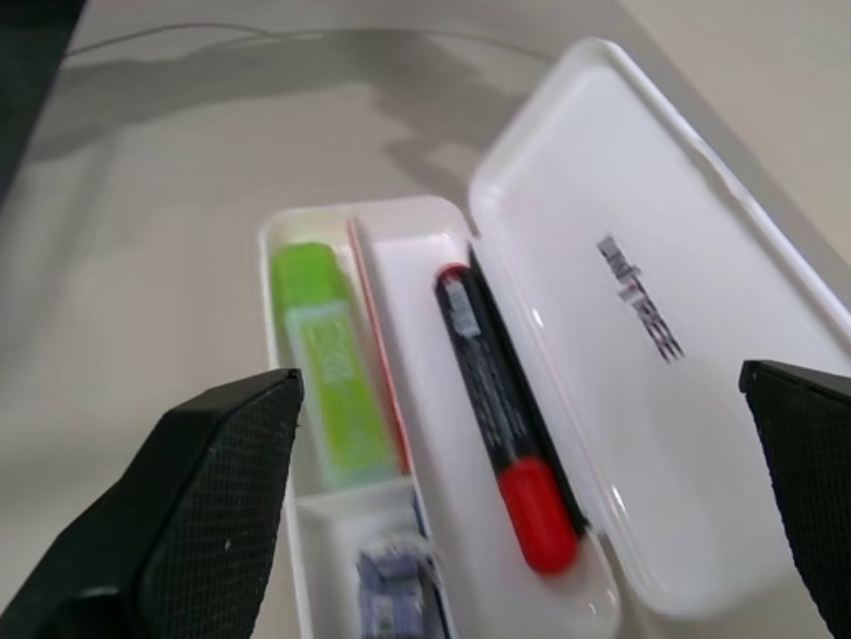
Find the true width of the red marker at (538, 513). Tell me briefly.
Something like 1.5 cm.
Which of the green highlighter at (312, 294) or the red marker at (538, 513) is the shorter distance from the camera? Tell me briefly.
I'd say the red marker.
